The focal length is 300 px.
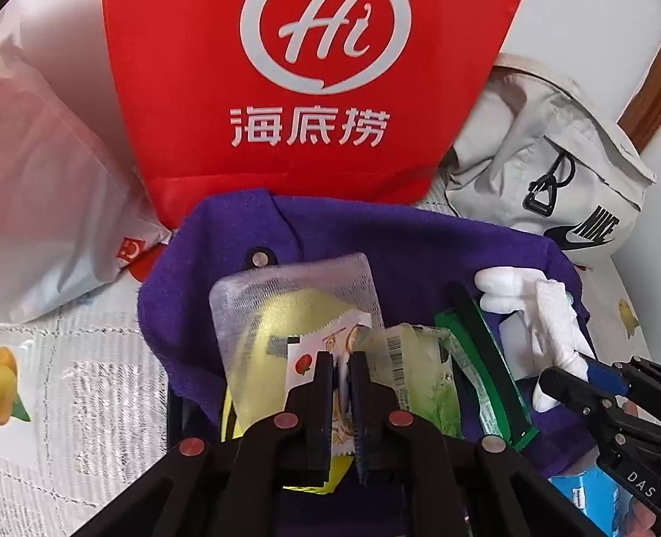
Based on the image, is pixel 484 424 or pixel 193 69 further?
pixel 484 424

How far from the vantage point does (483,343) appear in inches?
7.90

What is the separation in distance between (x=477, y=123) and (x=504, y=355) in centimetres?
19.4

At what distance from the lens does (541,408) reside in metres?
0.160

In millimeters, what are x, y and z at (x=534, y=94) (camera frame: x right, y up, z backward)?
(153, 135, -161)

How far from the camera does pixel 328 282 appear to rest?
6.38 inches

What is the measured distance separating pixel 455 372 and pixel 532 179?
17.7cm

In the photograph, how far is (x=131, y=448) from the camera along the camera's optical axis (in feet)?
0.423

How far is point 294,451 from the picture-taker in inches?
2.76

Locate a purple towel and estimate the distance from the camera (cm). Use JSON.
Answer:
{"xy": [390, 248], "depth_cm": 23.1}

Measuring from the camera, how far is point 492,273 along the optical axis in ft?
0.647

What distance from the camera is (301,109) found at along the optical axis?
155mm

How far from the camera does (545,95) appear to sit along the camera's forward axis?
15.8cm

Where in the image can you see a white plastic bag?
(23, 189)

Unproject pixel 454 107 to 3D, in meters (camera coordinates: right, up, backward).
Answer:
(0.083, 0.110, -0.170)

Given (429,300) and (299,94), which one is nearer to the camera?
(299,94)

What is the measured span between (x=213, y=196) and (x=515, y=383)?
0.870ft

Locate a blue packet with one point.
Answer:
[592,497]

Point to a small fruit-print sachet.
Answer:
(322, 345)

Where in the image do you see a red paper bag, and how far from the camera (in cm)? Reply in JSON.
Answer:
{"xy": [312, 65], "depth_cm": 13.2}
